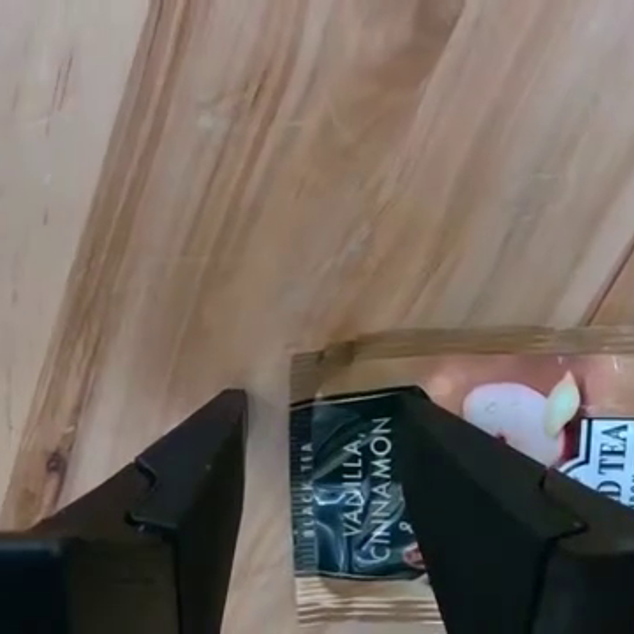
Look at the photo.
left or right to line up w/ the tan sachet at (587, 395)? Right
